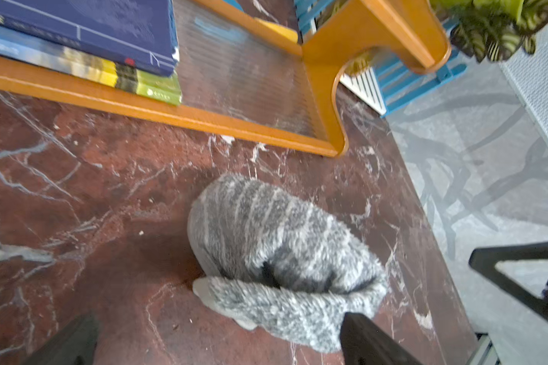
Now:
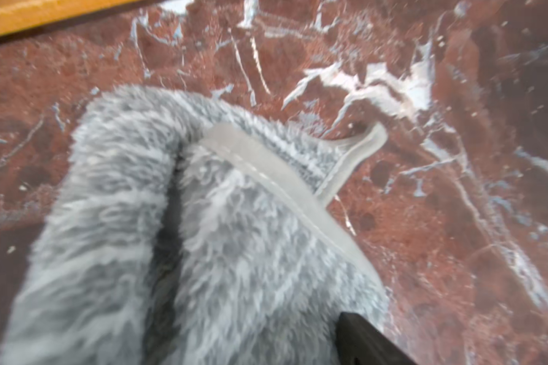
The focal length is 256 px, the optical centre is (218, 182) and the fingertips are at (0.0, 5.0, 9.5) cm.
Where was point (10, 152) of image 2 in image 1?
[146, 178]
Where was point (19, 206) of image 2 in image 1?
[148, 210]
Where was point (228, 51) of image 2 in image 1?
[246, 169]
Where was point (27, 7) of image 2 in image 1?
[189, 121]
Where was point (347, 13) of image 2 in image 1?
[288, 172]
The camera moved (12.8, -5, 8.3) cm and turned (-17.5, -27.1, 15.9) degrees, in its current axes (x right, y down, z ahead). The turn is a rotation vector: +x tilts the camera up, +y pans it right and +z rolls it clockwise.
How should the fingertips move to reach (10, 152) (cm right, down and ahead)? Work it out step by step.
Same point in image 1: (146, 178)
Lens distortion: small
Without the rotation = (146, 178) rotated by (17.5, 27.1, -15.9) degrees = (259, 101)
Shift in x = 259 - 10 = 249 px
Pixels from centre = 259 - 218 = 41 px
Depth = (focal length * move right - pixels from centre * move ahead) / shift = (256 * 12.8 - 41 * 8.3) / 249 = (3276.8 - 340.3) / 249 = 2936.5 / 249 = 11.8 cm
Right of the camera = (x - centre x) * depth / focal length = (10 - 218) * 11.8 / 256 = -9.6 cm
Down from the camera = (y - centre y) * depth / focal length = (152 - 182) * 11.8 / 256 = -1.4 cm
Offset = (right, down, depth) - fingertips = (-9.6, -1.4, 11.8) - (0.0, 5.0, 9.5) = (-9.6, -6.4, 2.3) cm
Between the fingers? no
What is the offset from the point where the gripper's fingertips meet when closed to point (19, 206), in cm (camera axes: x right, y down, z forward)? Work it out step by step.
Same point in image 1: (148, 210)
Lens distortion: small
Without the rotation = (148, 210) rotated by (17.5, 27.1, -15.9) degrees = (270, 132)
Shift in x = 270 - 19 = 251 px
Pixels from centre = 270 - 218 = 52 px
Depth = (focal length * move right - pixels from centre * move ahead) / shift = (256 * 12.8 - 52 * 8.3) / 251 = (3276.8 - 431.6) / 251 = 2845.2 / 251 = 11.3 cm
Right of the camera = (x - centre x) * depth / focal length = (19 - 218) * 11.3 / 256 = -8.8 cm
Down from the camera = (y - centre y) * depth / focal length = (206 - 182) * 11.3 / 256 = 1.1 cm
Offset = (right, down, depth) - fingertips = (-8.8, 1.1, 11.3) - (0.0, 5.0, 9.5) = (-8.8, -3.9, 1.8) cm
Between the fingers? no
